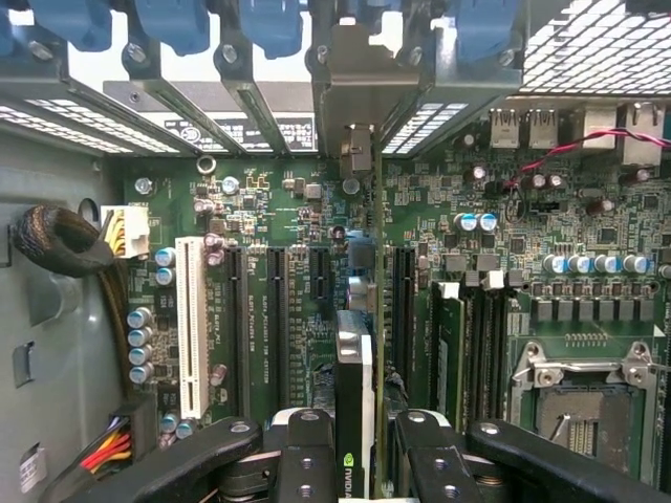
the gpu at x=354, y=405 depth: 5.0 inches.
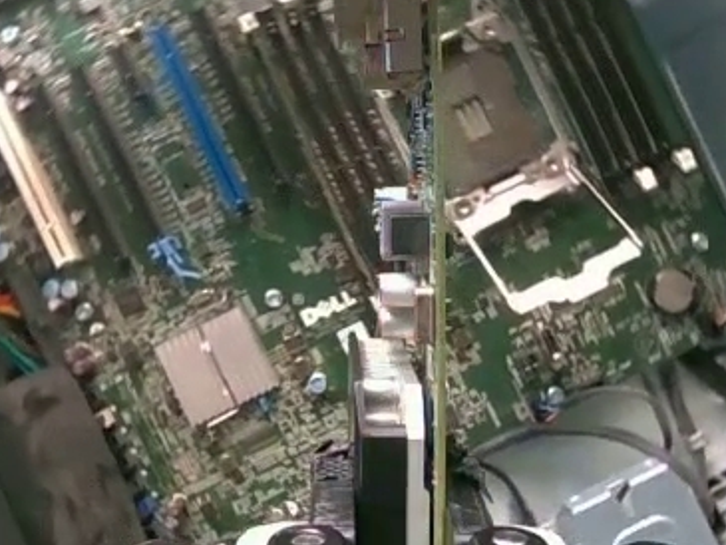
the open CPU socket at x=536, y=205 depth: 14.6 inches.
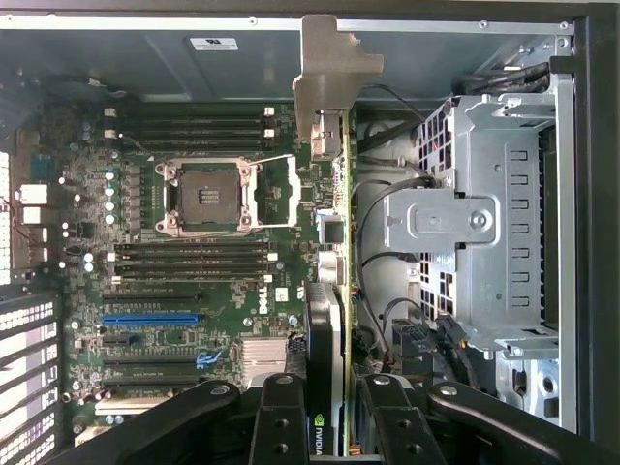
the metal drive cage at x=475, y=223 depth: 11.6 inches.
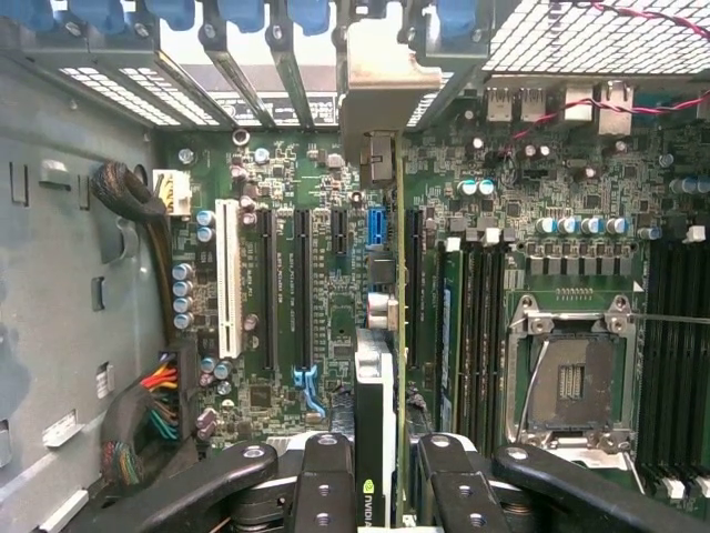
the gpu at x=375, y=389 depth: 4.8 inches.
